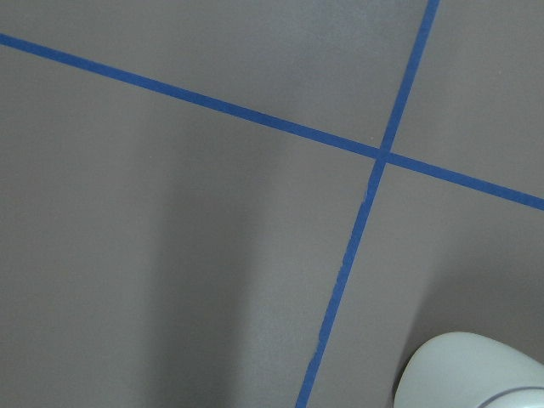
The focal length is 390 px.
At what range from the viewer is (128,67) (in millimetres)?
371

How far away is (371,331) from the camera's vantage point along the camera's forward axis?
37.2 cm

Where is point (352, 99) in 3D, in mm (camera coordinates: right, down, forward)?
(73, -95, 364)

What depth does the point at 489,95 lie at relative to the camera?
1.181 ft

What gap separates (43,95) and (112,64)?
0.073 m

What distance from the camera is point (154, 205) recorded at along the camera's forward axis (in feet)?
1.229

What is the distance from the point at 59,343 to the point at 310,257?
26.0cm

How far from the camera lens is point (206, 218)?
37.3cm

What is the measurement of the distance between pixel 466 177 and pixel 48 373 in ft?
1.455

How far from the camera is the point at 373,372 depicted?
37.3 centimetres

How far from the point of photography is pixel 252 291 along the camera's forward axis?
0.374 metres

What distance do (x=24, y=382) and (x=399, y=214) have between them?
400 millimetres

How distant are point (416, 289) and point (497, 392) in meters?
0.127

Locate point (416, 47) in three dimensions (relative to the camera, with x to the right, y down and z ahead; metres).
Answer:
(0.132, -0.143, 0.361)

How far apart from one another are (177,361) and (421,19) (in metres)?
0.395

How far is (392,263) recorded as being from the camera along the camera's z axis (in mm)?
369

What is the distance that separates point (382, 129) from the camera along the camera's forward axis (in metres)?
0.364

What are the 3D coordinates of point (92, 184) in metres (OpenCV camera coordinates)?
(-0.173, -0.018, 0.376)
